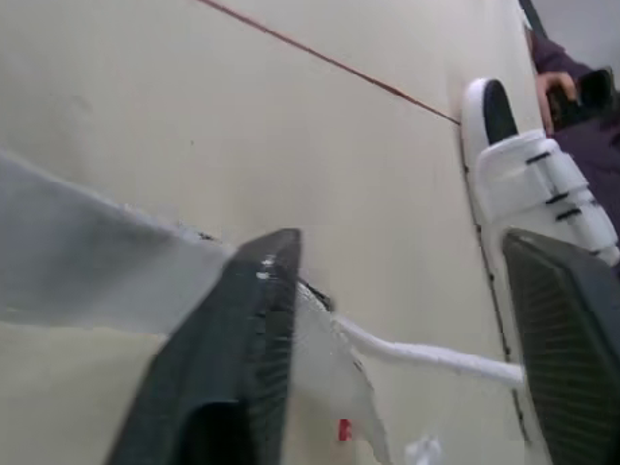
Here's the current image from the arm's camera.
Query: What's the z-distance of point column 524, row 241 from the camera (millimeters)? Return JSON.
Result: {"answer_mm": 91}
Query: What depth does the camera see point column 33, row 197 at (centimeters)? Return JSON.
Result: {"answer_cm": 8.2}
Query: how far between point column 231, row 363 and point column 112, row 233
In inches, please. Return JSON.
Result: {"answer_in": 1.4}
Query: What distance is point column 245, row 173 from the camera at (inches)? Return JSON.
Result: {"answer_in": 5.7}
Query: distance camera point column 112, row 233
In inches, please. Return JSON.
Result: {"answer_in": 3.4}
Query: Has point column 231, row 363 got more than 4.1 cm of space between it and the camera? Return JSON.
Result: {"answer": true}
